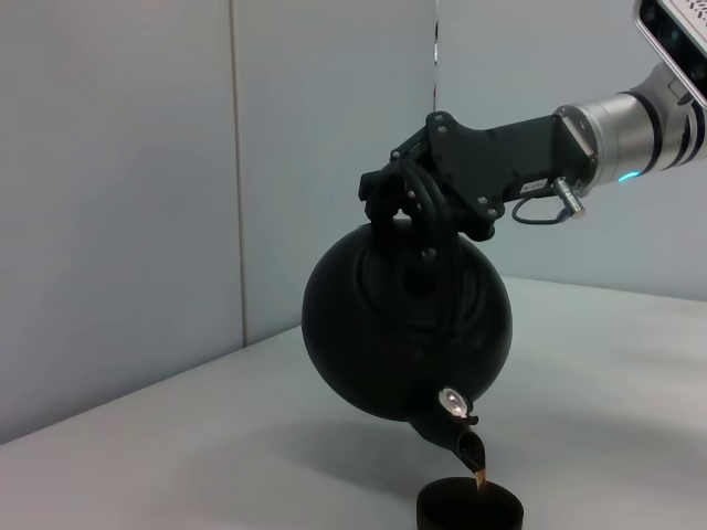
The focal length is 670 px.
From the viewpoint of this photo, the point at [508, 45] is 86.1 cm away.
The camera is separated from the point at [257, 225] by 64.8 cm.
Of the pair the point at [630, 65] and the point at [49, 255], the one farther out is the point at [630, 65].
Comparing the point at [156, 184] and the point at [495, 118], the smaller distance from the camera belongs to the point at [156, 184].
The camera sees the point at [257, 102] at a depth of 62.6 cm.
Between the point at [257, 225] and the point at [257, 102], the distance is 11.6 cm.
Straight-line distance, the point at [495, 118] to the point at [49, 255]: 61.2 cm.
